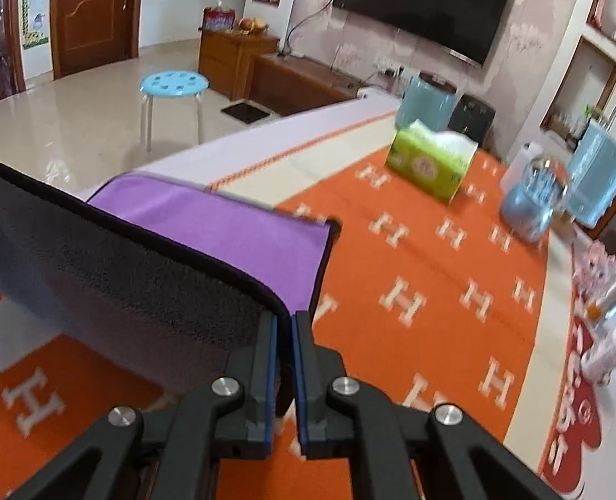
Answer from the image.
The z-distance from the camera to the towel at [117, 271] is 0.14 m.
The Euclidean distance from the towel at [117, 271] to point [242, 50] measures 2.33 m.
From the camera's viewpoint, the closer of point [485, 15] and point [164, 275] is point [164, 275].
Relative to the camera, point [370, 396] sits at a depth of 0.07 m.
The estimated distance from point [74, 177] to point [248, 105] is 1.36 m.
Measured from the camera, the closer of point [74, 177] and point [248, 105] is point [74, 177].
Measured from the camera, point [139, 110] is 1.91 m away.
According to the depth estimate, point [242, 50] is 1.98 m from the camera.
